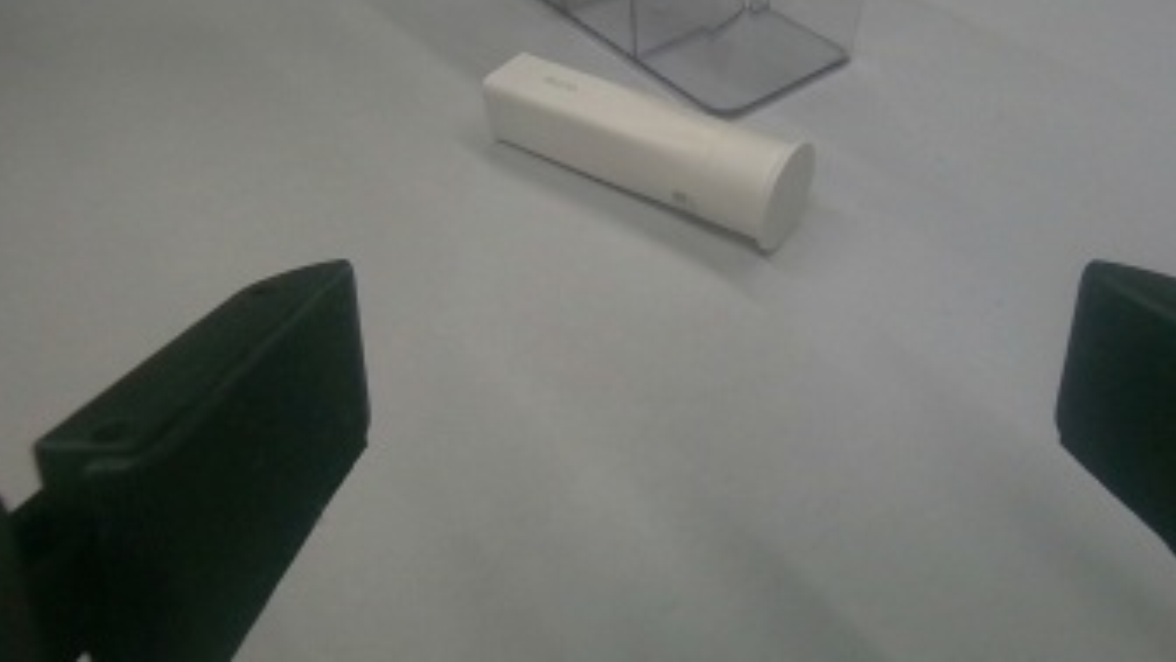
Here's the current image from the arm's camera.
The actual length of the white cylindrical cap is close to 4 inches.
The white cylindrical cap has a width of 1 inch.
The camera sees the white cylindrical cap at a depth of 7 inches.
